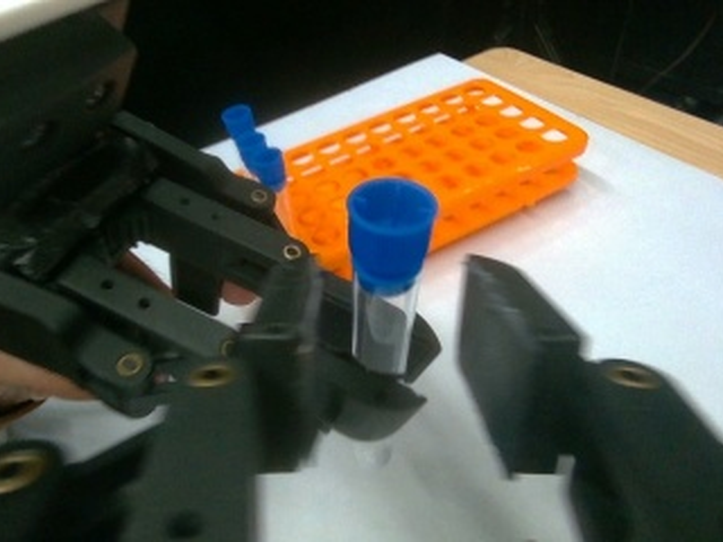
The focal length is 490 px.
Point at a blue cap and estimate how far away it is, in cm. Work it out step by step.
Pixel: (392, 206)
Endpoints: (393, 179), (393, 292)
Size in the image = 292 − 179 = 113 px
Physical size ≈ 2.1 cm
Distance from the camera = focal length × physical size / size in the image = 490 × 2.1 / 113 = 9.1 cm
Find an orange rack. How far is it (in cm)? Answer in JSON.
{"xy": [471, 141], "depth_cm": 35.1}
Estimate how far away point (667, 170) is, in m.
0.37
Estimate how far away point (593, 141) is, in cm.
41.0
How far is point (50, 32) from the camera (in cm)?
11.9
